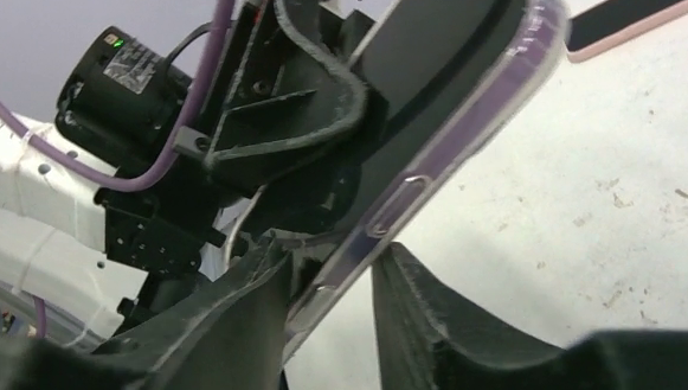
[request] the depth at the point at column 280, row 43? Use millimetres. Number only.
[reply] 212
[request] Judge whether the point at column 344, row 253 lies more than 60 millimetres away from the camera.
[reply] yes
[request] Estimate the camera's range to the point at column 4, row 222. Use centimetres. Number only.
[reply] 38.3
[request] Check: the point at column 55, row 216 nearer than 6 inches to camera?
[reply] no
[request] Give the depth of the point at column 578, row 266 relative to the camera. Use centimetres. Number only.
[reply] 37.8
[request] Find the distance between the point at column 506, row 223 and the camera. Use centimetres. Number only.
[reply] 44.9
